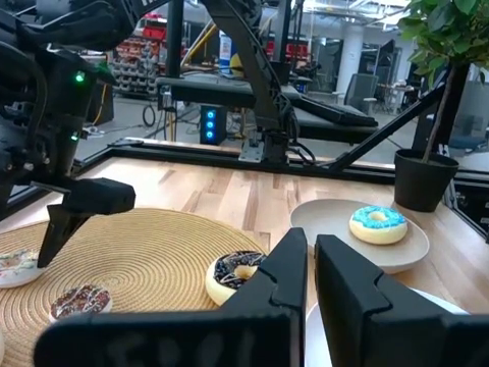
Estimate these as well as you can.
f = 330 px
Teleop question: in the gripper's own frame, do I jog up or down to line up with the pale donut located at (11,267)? down
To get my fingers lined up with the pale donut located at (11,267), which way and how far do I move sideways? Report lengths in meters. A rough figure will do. 0.29 left
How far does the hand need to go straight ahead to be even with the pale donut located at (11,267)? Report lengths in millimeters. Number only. 189
